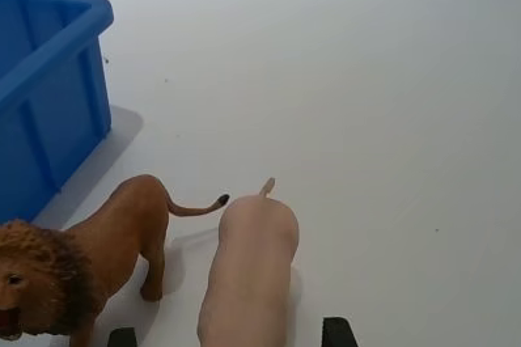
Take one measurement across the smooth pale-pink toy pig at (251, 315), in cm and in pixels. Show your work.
Real span ≈ 3.0 cm
Endpoints: (202, 306), (288, 323)
Apparent span = √((288 - 202)² + (323 - 306)²) = 88 px
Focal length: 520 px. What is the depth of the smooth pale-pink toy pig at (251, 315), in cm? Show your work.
Depth = focal length × real span / apparent span = 520 × 3.0 / 88 = 17.7 cm
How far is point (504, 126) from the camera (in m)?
0.295
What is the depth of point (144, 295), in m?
0.216
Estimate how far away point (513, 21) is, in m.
0.382
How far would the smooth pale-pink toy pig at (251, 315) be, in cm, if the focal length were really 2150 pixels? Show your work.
Depth = focal length × real span / apparent span = 2150 × 3.0 / 88 = 73.3 cm
